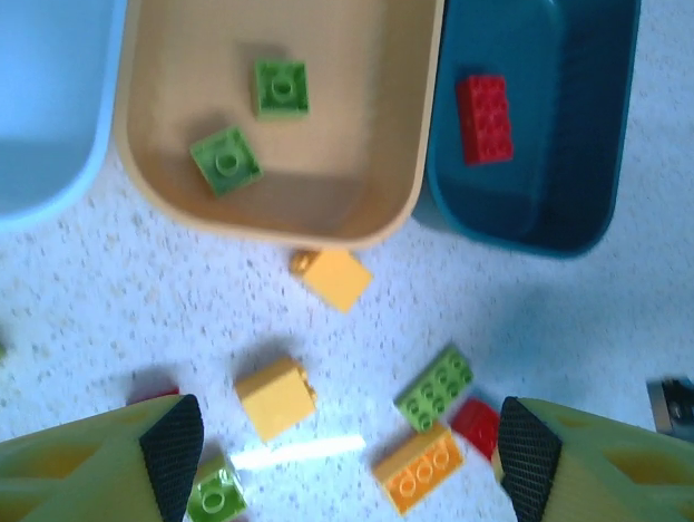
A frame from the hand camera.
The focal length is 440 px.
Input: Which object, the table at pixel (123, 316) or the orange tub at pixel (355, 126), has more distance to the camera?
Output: The orange tub
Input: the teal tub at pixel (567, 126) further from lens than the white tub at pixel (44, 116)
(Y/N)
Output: Y
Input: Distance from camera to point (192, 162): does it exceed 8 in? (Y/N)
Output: Y
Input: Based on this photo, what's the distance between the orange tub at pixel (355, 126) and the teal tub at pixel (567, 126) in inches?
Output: 7 in
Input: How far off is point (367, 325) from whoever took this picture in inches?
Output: 13 in
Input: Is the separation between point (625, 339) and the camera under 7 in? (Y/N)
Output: N
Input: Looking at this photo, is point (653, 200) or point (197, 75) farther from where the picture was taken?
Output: Point (653, 200)
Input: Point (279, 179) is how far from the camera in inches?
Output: 11 in
